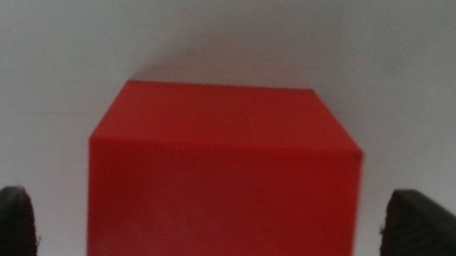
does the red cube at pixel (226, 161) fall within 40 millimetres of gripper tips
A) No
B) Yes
B
